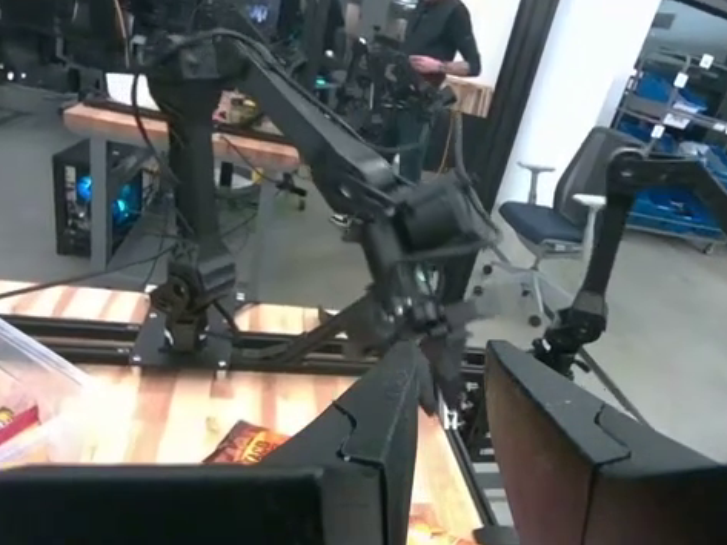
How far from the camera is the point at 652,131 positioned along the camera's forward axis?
4.39m

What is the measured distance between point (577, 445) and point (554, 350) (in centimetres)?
84.1

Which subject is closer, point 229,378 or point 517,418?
point 517,418

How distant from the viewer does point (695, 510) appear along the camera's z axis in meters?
0.04

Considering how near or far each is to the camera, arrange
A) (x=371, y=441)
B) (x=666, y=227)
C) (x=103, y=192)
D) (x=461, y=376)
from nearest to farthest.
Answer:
(x=371, y=441), (x=461, y=376), (x=103, y=192), (x=666, y=227)

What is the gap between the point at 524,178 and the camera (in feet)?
10.61

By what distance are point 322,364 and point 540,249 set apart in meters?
2.44

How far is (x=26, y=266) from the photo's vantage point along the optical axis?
2307 mm

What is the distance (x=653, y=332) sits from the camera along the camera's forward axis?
10.080ft

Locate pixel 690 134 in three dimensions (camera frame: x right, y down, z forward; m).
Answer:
(3.093, -1.310, 4.406)

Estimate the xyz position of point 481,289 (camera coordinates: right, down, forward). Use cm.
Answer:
(78.8, 11.3, 324.2)

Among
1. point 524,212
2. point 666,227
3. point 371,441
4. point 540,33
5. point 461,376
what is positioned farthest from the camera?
point 666,227

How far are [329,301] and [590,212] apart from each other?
1.53 metres

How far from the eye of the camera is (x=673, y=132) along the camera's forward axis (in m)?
4.41

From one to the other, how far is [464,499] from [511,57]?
21.44 inches

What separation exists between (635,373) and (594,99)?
6.701ft

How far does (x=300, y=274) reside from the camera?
2.88 metres

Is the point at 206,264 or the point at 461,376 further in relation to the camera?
the point at 206,264

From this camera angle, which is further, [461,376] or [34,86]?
[34,86]

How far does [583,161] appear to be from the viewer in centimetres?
287.1

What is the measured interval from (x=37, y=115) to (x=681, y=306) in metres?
5.18

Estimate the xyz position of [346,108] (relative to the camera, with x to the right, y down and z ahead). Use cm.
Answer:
(-7.2, -75.5, 231.1)

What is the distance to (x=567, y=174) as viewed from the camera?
116.23 inches
